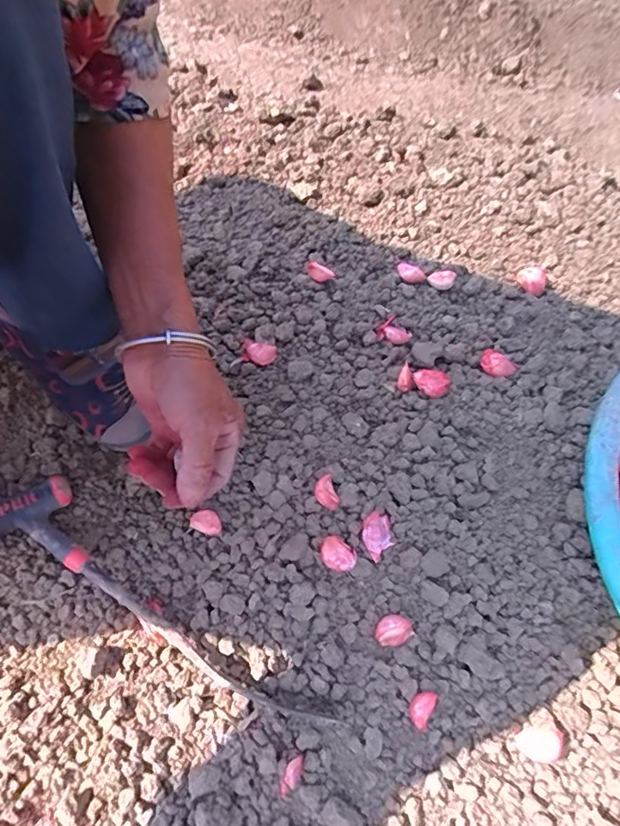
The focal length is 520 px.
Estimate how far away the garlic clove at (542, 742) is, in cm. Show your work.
Opposite edges: (515, 743), (565, 743)
True span ≈ 3.6 cm
Span in the image = 565 − 515 = 50 px
Depth = focal length × true span ÷ span in the image = 520 × 3.6 ÷ 50 = 37.4 cm
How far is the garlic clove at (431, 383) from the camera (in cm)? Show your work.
Opposite edges: (413, 381), (451, 381)
True span ≈ 3.5 cm
Span in the image = 451 − 413 = 38 px
Depth = focal length × true span ÷ span in the image = 520 × 3.5 ÷ 38 = 47.9 cm
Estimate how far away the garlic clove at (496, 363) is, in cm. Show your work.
Opposite edges: (482, 353), (514, 373)
True span ≈ 3.6 cm
Span in the image = √((514 − 482)² + (373 − 353)²) = 38 px
Depth = focal length × true span ÷ span in the image = 520 × 3.6 ÷ 38 = 49.3 cm
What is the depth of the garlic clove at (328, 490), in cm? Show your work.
Opposite edges: (320, 477), (333, 510)
True span ≈ 3.1 cm
Span in the image = √((333 − 320)² + (510 − 477)²) = 35 px
Depth = focal length × true span ÷ span in the image = 520 × 3.1 ÷ 35 = 46.1 cm
